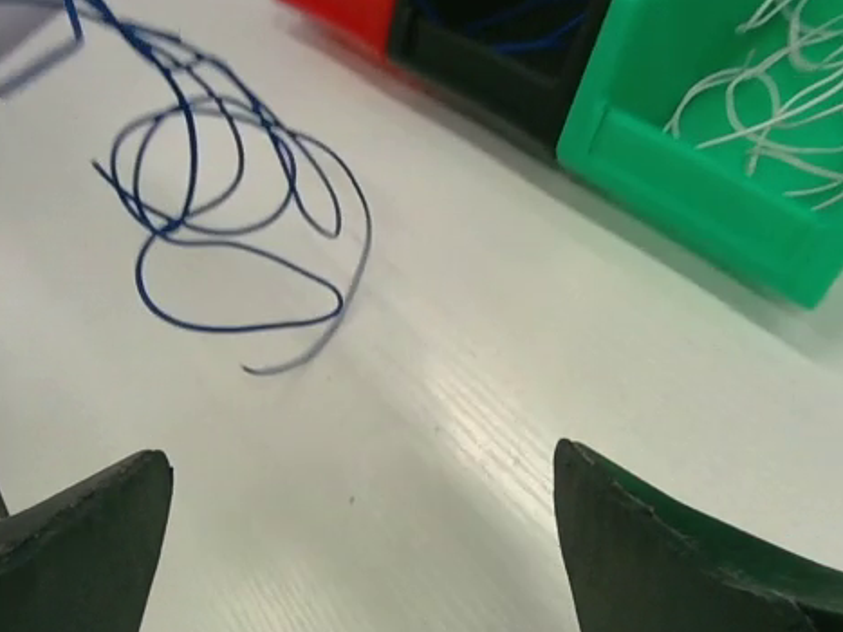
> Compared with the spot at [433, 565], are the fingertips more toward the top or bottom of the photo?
Top
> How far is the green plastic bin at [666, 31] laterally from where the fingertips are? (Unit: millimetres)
Right by 118 mm
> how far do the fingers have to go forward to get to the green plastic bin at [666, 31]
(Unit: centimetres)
20.0 cm
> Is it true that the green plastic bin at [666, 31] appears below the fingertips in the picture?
No
